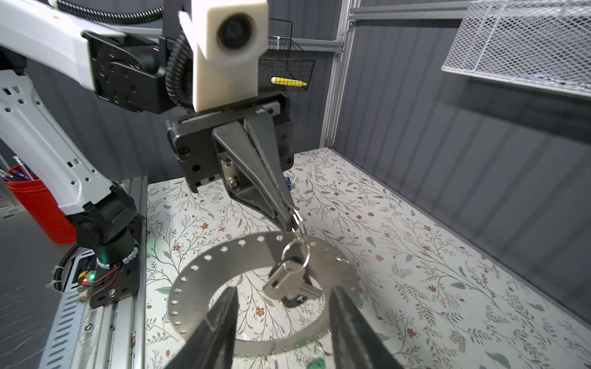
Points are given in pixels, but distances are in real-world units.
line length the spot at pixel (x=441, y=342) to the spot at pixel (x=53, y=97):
96 cm.
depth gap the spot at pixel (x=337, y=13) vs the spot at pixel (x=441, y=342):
38 cm.
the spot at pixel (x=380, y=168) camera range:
76 cm.
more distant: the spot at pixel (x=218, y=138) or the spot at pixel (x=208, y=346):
The spot at pixel (x=218, y=138).
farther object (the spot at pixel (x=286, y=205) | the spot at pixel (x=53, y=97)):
The spot at pixel (x=53, y=97).
